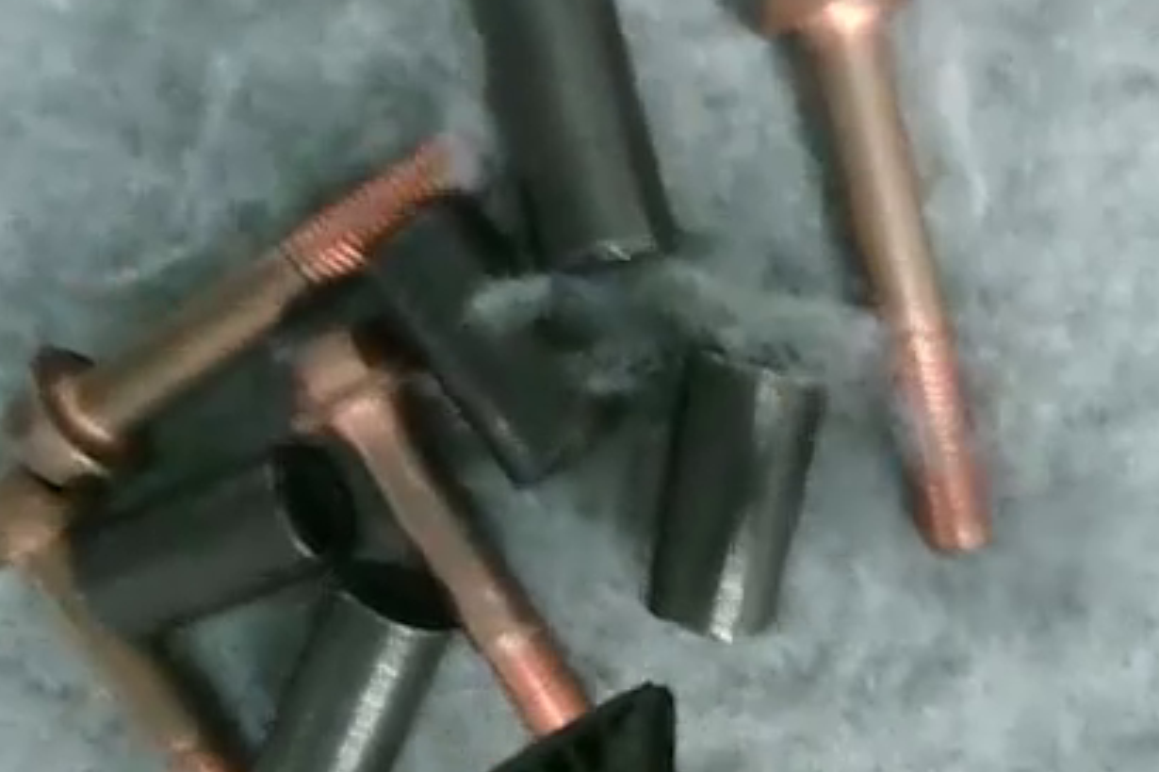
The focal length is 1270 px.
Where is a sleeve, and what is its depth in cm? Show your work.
Position in the image: (733, 487)
Edges: (701, 633), (759, 362)
Size in pixels = √((759 - 701)² + (633 - 362)²) = 277 px
True size ≈ 3.4 cm
Distance from the camera = focal length × true size / size in pixels = 1270 × 3.4 / 277 = 15.6 cm
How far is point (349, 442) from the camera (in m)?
0.164
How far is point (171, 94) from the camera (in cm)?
17.2
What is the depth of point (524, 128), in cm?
15.2
